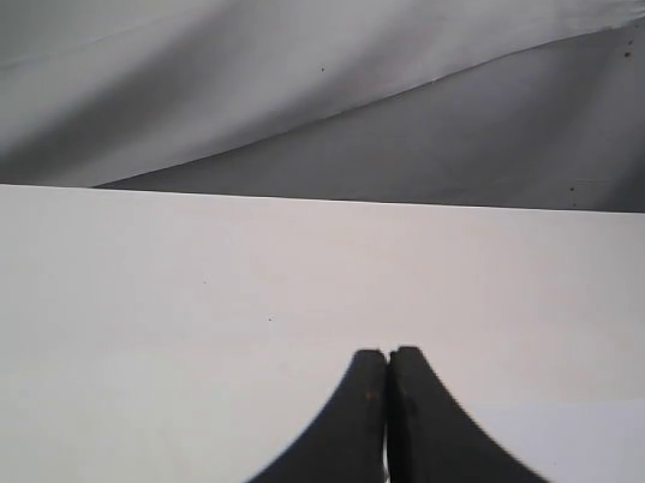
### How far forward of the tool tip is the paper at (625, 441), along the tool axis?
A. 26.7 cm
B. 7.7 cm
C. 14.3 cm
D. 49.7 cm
A

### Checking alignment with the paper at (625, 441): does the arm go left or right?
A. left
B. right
B

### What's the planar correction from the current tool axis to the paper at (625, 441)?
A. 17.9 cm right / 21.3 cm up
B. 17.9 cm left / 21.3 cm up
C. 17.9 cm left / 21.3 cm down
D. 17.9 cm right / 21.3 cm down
D

